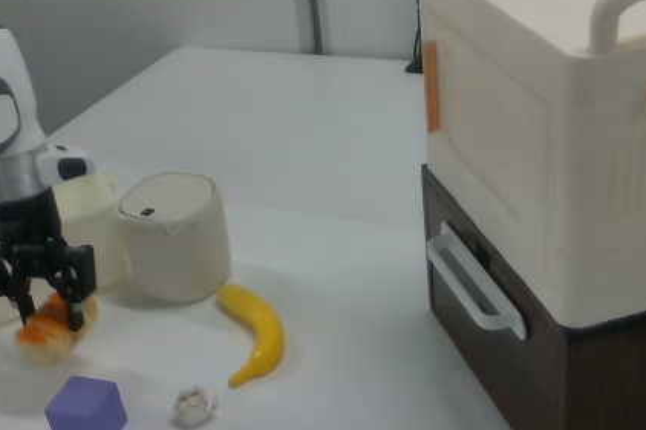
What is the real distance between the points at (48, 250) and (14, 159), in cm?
11.6
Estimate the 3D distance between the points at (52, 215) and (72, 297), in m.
0.100
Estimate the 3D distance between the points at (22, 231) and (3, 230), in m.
0.021
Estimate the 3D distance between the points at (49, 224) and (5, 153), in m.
0.098
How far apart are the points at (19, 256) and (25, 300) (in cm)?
7.0
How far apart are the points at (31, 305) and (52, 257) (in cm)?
9.8
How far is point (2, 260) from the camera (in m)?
1.091
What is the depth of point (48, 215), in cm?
103.2
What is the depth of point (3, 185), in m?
0.988
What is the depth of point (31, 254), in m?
1.057
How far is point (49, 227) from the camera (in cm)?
103.6
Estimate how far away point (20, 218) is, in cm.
101.2
